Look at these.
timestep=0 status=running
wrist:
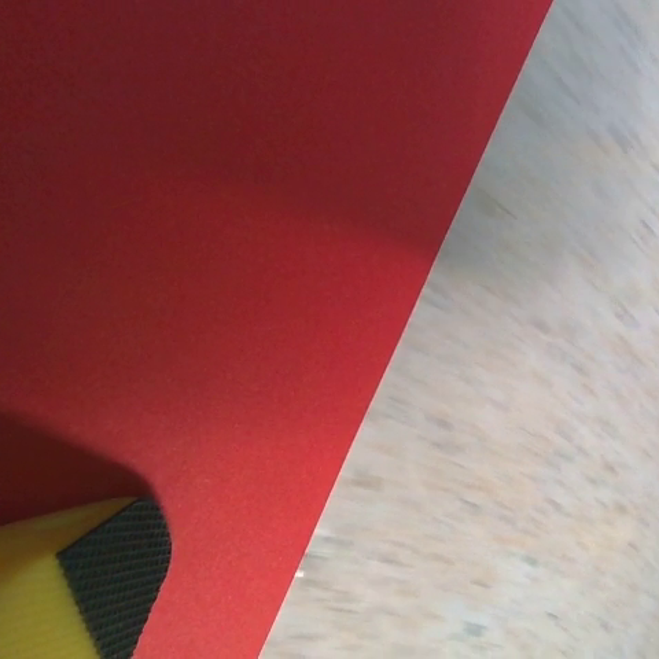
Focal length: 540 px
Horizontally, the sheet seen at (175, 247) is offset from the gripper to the left.
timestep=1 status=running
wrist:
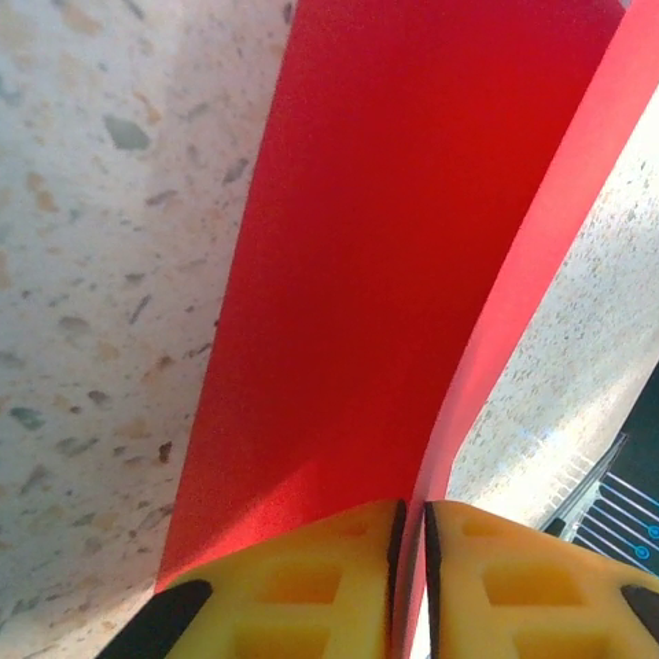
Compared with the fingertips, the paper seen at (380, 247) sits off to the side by 0.005 m left.
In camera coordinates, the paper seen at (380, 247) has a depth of 0.066 m.
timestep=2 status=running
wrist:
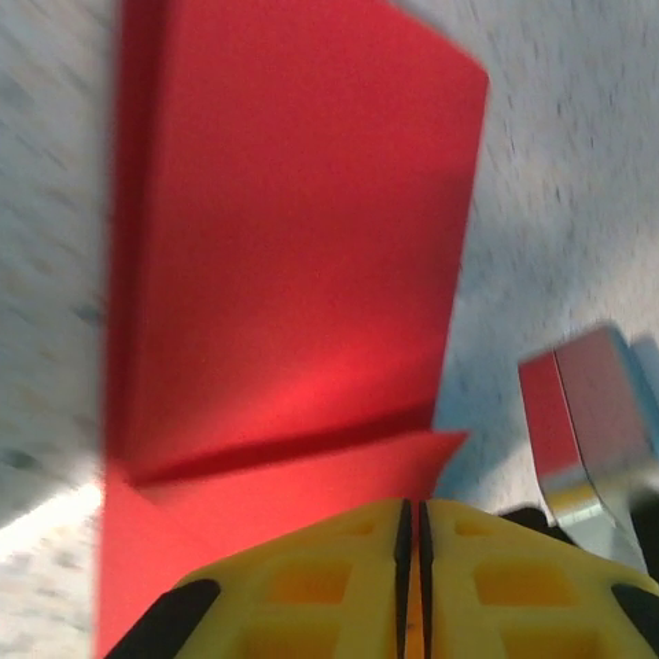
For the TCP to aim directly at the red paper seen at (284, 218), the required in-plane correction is 0.029 m left and 0.041 m up.
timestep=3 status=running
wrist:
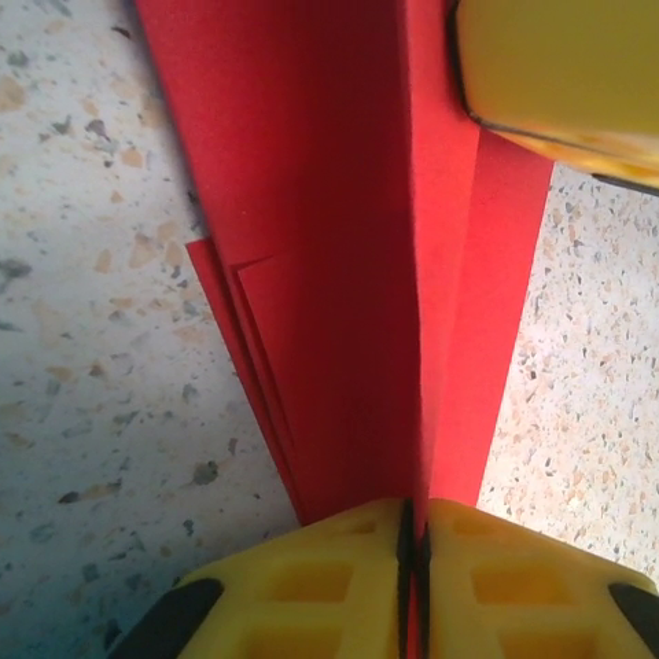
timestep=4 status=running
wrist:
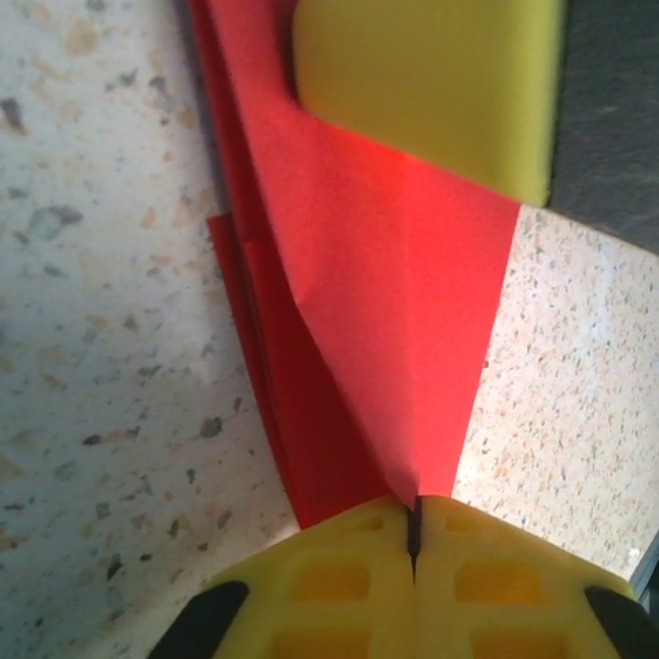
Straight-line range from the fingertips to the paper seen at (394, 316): 0.040 m.
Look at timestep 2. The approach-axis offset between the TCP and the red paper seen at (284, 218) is 0.048 m.
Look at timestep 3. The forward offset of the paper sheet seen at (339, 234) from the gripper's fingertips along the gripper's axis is 0.015 m.
